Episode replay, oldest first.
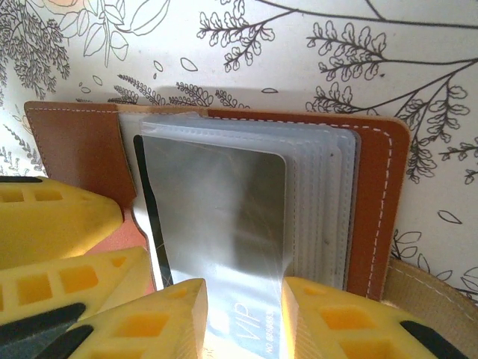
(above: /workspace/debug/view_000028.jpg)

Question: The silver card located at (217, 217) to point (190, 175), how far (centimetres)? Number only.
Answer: 1.6

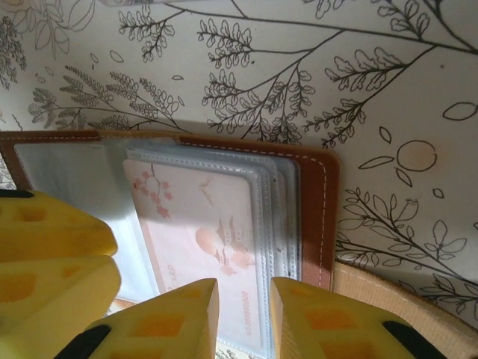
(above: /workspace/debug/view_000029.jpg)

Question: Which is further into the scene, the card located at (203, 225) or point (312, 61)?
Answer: card located at (203, 225)

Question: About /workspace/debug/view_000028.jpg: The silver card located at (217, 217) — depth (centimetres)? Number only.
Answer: 9.3

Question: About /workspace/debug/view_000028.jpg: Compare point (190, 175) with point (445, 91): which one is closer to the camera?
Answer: point (445, 91)

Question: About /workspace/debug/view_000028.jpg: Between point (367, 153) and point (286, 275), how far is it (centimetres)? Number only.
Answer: 4.4

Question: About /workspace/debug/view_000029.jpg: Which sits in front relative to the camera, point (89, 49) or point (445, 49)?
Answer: point (445, 49)

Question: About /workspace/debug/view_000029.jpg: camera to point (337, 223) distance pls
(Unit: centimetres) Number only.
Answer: 9.5

